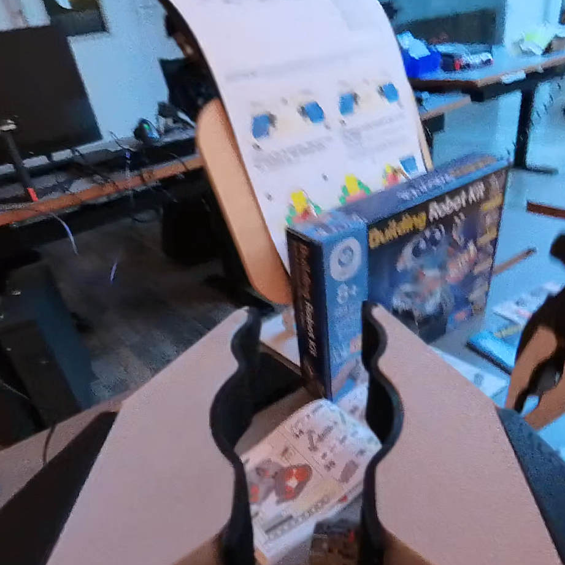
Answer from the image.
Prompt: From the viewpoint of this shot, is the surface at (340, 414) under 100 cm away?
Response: yes

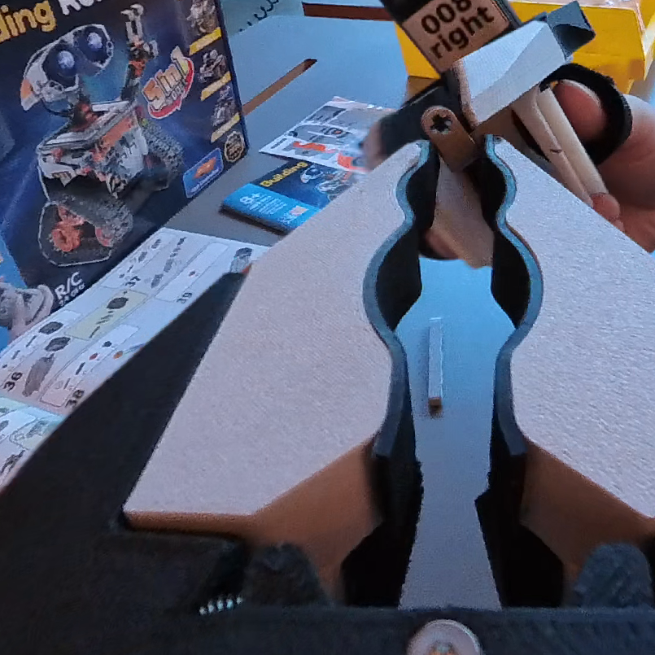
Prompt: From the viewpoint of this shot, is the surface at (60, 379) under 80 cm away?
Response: yes

